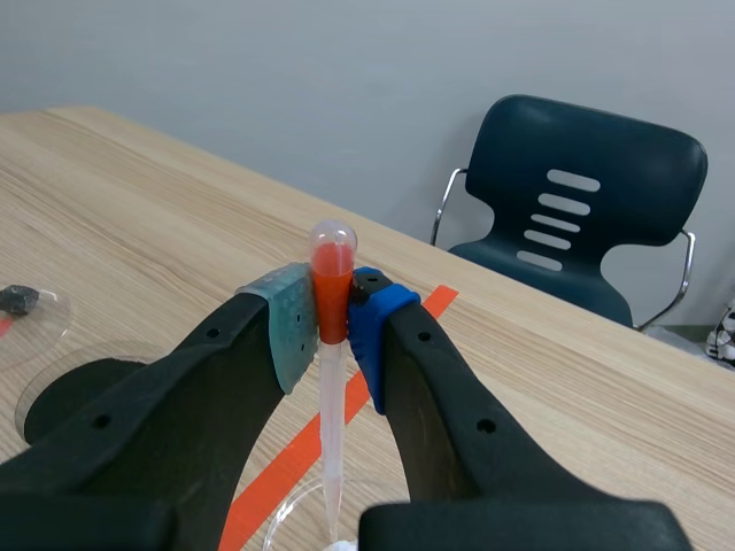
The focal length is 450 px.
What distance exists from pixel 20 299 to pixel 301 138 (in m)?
0.773

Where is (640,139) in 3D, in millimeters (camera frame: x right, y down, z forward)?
(519, -262, 868)

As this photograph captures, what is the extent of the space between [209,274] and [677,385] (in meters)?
0.406

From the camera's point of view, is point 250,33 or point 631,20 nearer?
point 250,33

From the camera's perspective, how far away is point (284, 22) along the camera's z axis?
868mm

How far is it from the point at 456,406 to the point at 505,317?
1.174ft

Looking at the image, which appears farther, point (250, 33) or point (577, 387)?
point (250, 33)

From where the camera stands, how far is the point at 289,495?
245 millimetres

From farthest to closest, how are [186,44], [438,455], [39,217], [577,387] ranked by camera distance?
[186,44] > [39,217] > [577,387] > [438,455]

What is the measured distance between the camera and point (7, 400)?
0.876 ft

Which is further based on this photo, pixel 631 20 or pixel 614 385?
pixel 631 20

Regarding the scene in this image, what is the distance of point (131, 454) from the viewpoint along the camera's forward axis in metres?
0.058

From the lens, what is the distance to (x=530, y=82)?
0.989 metres

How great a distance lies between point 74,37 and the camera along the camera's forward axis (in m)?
0.841

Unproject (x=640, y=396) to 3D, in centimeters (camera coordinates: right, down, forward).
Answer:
(20.9, 9.7, 34.9)

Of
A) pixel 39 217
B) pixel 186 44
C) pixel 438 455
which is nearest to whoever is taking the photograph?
pixel 438 455

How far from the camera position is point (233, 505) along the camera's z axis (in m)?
0.236

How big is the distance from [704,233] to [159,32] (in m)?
1.517

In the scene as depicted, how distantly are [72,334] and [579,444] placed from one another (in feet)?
1.187

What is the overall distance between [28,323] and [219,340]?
0.325 metres

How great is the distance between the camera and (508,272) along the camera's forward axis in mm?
1039

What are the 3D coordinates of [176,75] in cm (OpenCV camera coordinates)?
(-40.2, -40.2, 90.2)

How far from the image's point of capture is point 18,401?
26.7 cm
